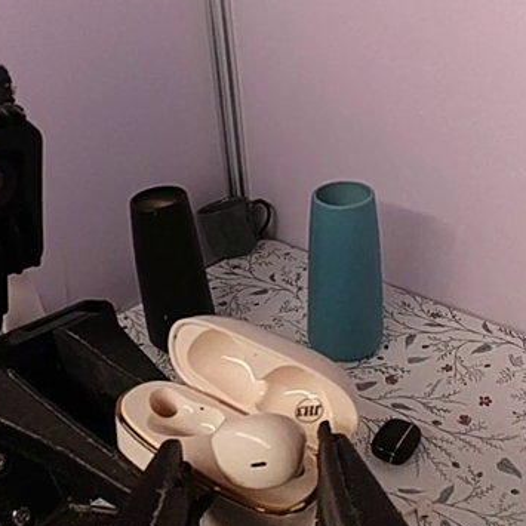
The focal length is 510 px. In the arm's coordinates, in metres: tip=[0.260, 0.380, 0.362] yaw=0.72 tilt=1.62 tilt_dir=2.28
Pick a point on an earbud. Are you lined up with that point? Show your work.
Earbud: pixel (260, 446)
Spot straight below the gripper: (253, 457)
Gap right in the image ≈ 0.002 m
Gap up in the image ≈ -0.005 m (measured parallel to the ground, though from here the point appears above the landing spot)
Image right, in the arm's axes = (cos(yaw), sin(yaw)) = (cos(0.72), sin(0.72)) = (0.752, 0.659)
Image up, in the arm's axes = (-sin(yaw), cos(yaw)) = (-0.659, 0.752)
Move = gap right × image right + gap up × image up = 0.002 × (0.752, 0.659) + (-0.005) × (-0.659, 0.752) = (0.005, -0.002) m
New position = tip + move = (0.260, 0.380) + (0.005, -0.002) = (0.265, 0.378) m
Length of the move = √(0.005² + (-0.002)²) = 0.005 m
Lined up (within 0.02 m)? 0.005 < 0.02, so yes
